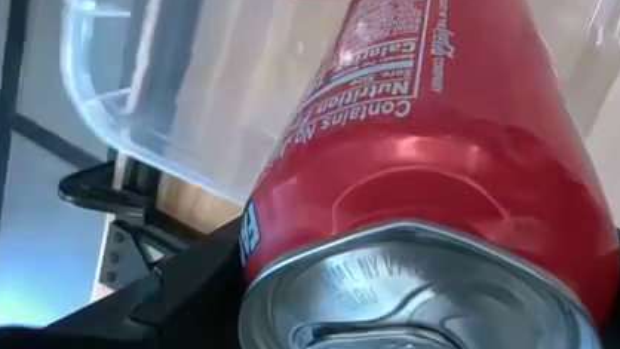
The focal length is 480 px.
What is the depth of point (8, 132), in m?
1.658
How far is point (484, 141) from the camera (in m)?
0.069
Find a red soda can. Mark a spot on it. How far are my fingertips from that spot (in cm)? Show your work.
Where the fingertips would meet: pixel (416, 231), depth ≈ 11.0 cm
Red soda can: pixel (432, 259), depth ≈ 6.6 cm
Ahead = object depth − fingertip depth = 6.6 − 11.0 = -4.4 cm
Right of the fingertips ≈ -0.2 cm
Down from the fingertips ≈ -0.4 cm
Straight-line distance = √(ahead² + right² + down²) = √((-4.4)² + (-0.2)² + (-0.4)²) = 4.4 cm
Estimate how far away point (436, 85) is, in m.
0.079
